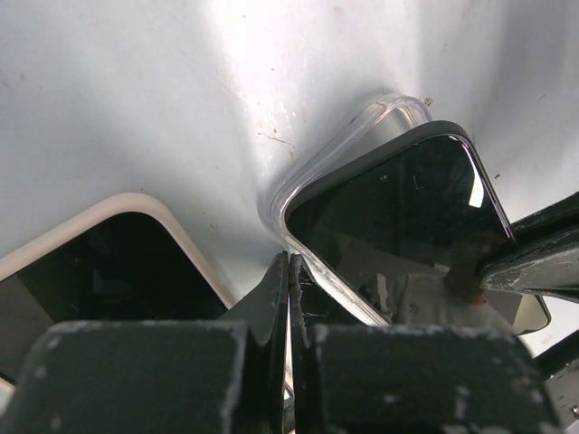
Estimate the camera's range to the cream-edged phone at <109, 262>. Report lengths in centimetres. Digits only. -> 11.1
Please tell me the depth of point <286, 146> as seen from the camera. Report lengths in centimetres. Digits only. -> 13.2
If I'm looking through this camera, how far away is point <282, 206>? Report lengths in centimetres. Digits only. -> 13.6
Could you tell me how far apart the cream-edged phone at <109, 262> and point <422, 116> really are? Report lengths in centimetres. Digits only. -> 13.3
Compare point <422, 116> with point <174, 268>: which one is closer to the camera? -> point <174, 268>
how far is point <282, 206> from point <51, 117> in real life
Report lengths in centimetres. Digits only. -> 7.8
